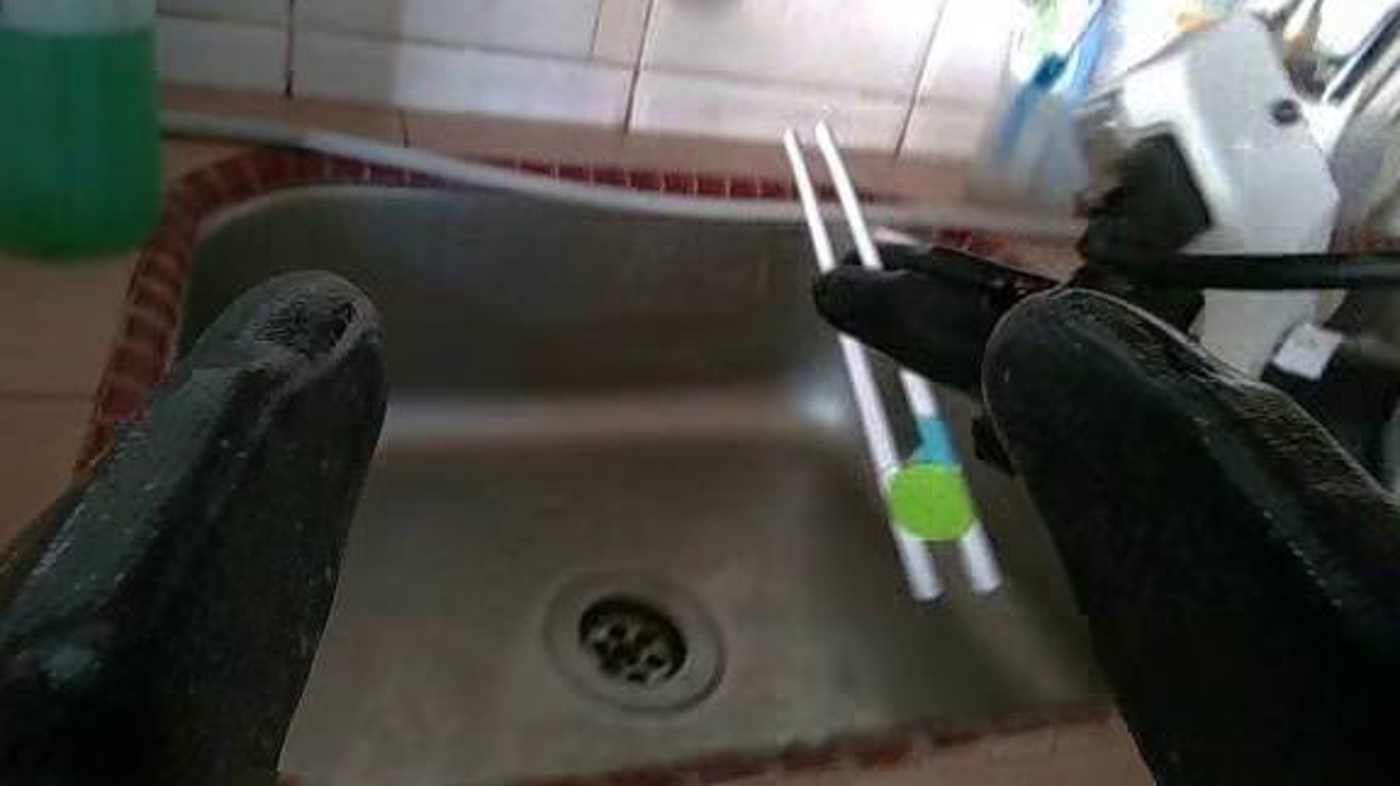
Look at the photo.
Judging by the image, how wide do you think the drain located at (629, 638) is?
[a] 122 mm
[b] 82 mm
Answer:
b
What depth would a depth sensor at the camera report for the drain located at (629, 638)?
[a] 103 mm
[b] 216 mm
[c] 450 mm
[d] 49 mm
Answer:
c
